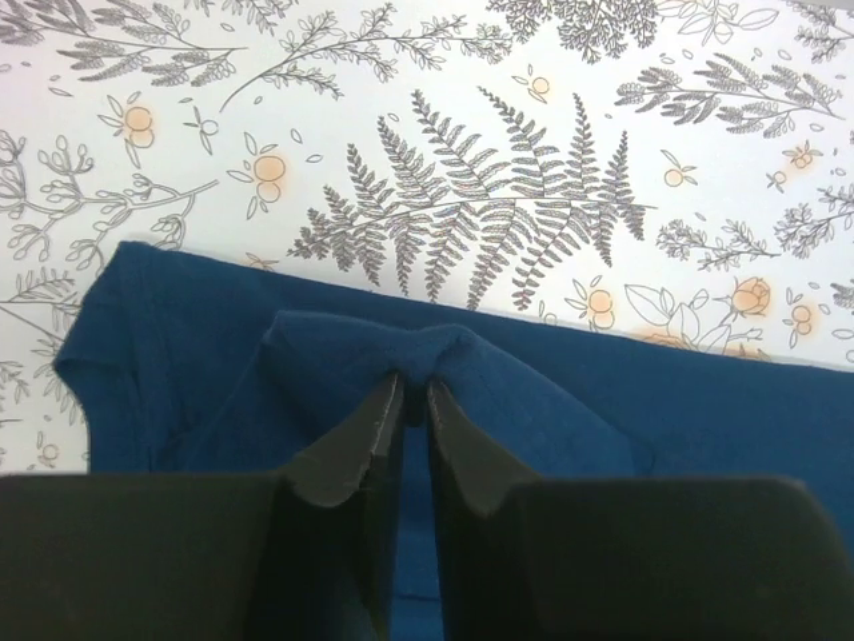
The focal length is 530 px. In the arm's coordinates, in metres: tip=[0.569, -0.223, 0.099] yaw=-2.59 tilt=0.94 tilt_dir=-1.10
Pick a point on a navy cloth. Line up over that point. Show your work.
Navy cloth: pixel (203, 363)
Spot straight below the gripper: (411, 388)
Offset right in the image ≈ -0.077 m
Offset up in the image ≈ 0.005 m
Image right, in the arm's axes = (cos(yaw), sin(yaw)) = (cos(-2.59), sin(-2.59)) = (-0.852, -0.524)
Image up, in the arm's axes = (-sin(yaw), cos(yaw)) = (0.524, -0.852)
Move = offset right × image right + offset up × image up = -0.077 × (-0.852, -0.524) + 0.005 × (0.524, -0.852) = (0.068, 0.036) m
Goal = tip + move = (0.569, -0.223) + (0.068, 0.036) = (0.637, -0.187) m
Distance to move = √(0.068² + 0.036²) = 0.077 m
Lined up before moving (within 0.02 m)? 0.077 ≥ 0.02, so no
